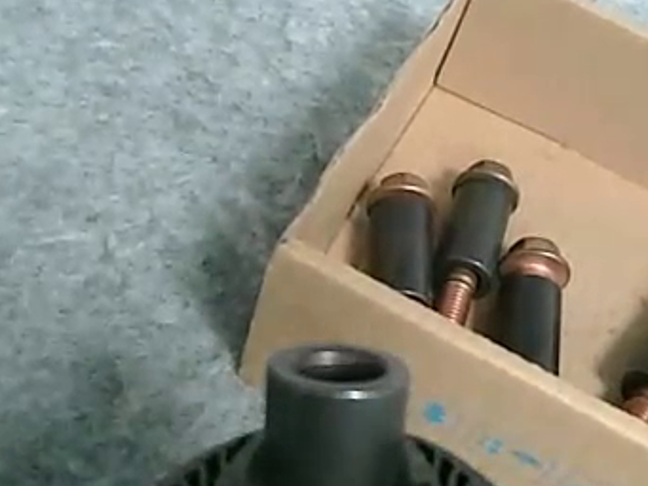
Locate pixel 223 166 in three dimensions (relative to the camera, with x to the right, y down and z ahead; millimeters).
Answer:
(-30, -23, 257)

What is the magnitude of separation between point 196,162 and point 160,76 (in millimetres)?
37

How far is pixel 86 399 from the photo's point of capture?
197 millimetres

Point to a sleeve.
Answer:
(327, 405)

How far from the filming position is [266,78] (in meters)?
0.287

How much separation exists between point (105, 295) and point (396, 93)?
92mm

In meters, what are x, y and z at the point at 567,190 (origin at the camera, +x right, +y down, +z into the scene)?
(0.082, -0.018, 0.285)

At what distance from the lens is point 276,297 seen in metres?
0.183

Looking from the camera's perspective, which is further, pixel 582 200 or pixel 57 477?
pixel 582 200

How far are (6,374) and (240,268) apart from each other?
6.5 centimetres

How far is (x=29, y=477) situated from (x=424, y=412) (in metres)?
0.085

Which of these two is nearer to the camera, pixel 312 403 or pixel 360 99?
pixel 312 403

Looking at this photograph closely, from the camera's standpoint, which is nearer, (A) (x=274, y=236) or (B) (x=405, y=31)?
(A) (x=274, y=236)

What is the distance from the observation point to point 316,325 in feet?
0.602

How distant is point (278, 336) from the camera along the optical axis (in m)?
0.192

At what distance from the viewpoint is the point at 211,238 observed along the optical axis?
0.777 feet

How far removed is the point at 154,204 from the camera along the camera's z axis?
240 millimetres

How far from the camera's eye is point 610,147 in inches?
11.47
